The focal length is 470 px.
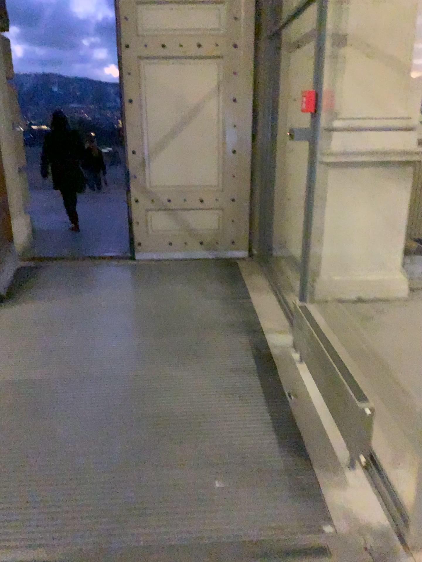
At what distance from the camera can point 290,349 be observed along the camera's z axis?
3.22m

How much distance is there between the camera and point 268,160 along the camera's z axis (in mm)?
4926

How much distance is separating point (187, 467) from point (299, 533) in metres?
0.59

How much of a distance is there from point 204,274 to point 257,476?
8.89ft

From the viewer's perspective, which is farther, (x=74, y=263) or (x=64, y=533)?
(x=74, y=263)

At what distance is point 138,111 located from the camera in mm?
4977

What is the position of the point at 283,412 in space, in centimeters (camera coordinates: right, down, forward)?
(40, 75, 256)

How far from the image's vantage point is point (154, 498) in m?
2.00

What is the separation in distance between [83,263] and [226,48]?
2.70 meters

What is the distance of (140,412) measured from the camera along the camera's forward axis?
2.56m

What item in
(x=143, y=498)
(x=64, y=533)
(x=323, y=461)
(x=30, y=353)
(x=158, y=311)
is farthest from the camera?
(x=158, y=311)

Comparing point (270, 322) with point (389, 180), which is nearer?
point (270, 322)

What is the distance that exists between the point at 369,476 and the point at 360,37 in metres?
3.27

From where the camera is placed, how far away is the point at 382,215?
4.09m

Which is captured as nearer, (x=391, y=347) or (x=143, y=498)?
(x=143, y=498)

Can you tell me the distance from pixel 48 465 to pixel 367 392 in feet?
5.72

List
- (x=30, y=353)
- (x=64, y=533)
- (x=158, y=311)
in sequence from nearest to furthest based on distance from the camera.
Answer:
(x=64, y=533)
(x=30, y=353)
(x=158, y=311)

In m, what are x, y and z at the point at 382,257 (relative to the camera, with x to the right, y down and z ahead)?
(1.55, -0.16, 4.21)

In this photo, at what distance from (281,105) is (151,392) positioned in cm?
315

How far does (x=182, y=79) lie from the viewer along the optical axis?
4.93 meters

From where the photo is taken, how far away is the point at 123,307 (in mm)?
3908

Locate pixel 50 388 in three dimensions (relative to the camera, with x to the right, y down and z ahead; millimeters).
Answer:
(-948, 677, 2777)

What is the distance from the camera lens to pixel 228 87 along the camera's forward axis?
16.2 ft
